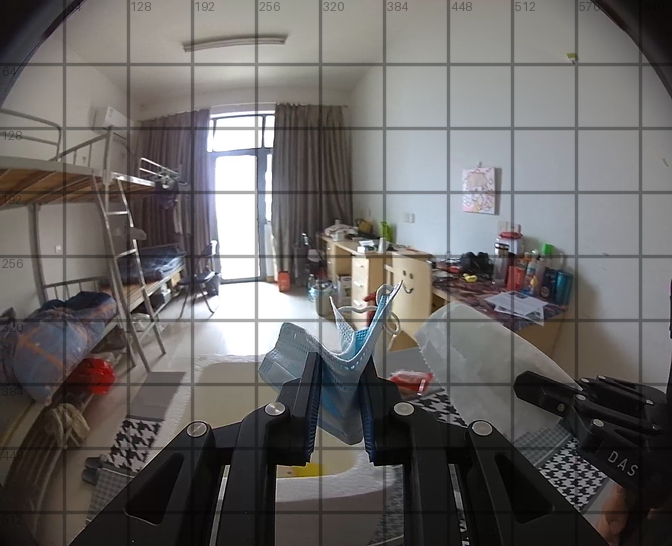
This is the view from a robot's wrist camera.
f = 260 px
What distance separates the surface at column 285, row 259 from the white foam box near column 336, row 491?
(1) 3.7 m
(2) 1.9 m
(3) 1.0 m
(1) 3.7 m
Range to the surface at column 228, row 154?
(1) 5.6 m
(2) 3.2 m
(2) 3.2 m
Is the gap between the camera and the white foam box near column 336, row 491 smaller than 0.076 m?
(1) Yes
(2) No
(2) No
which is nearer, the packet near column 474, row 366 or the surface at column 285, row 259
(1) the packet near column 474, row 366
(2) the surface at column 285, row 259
(1) the packet near column 474, row 366
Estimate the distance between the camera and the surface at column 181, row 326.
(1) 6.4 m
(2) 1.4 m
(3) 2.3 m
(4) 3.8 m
(3) 2.3 m
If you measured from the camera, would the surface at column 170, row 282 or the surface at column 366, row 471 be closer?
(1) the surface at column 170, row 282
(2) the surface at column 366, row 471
(2) the surface at column 366, row 471
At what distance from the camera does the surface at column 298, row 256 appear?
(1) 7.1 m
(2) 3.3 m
(2) 3.3 m
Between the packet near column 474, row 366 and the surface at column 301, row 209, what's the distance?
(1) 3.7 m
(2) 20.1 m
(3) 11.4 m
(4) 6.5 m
(1) 3.7 m
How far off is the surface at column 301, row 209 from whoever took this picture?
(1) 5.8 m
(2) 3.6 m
(2) 3.6 m
